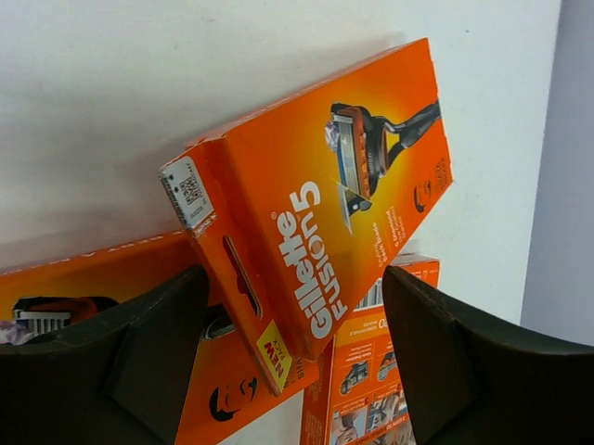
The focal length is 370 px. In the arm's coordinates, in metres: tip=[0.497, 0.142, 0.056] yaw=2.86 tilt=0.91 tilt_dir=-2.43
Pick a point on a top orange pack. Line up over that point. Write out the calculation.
Top orange pack: at (316, 195)
Spot straight below the gripper: (287, 267)
Gap right in the picture ≈ 0.013 m
Gap up in the picture ≈ 0.029 m
Picture right, in the arm's axes = (cos(yaw), sin(yaw)) = (cos(2.86), sin(2.86)) = (-0.961, 0.278)
Picture up, in the arm's axes = (-sin(yaw), cos(yaw)) = (-0.278, -0.961)
Move = gap right × picture right + gap up × picture up = 0.013 × (-0.961, 0.278) + 0.029 × (-0.278, -0.961) = (-0.021, -0.024) m
Target = tip + move = (0.497, 0.142) + (-0.021, -0.024) = (0.476, 0.118) m
Length of the move = √((-0.021)² + (-0.024)²) = 0.032 m
Lined up before moving (within 0.02 m)? 0.032 ≥ 0.02, so no
